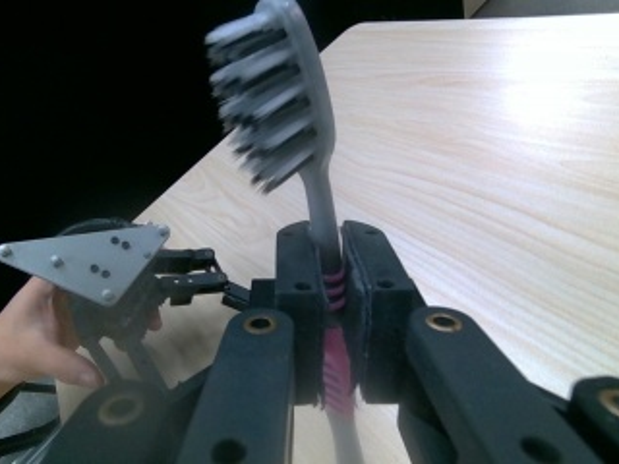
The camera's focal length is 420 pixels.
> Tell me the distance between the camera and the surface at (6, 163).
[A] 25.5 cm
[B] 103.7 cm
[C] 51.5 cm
B
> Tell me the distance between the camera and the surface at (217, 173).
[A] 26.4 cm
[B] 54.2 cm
B
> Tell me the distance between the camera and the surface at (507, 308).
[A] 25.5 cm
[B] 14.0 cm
A
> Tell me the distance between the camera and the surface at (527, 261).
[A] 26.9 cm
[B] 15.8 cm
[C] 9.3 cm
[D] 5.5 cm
A
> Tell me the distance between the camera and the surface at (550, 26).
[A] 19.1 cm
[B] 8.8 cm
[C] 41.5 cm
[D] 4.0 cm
C
